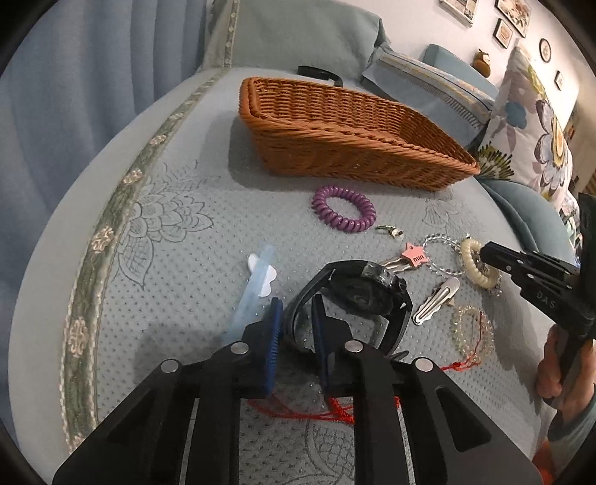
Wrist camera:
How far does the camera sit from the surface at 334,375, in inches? Approximately 2.5 in.
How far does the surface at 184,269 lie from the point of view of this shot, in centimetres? Approximately 13.9 cm.
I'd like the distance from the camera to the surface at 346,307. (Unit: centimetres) Approximately 14.2 cm.
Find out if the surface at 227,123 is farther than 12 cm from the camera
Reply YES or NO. YES.
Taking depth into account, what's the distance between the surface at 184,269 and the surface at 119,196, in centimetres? Approximately 12.5 cm.
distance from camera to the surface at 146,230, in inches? Approximately 6.0 in.
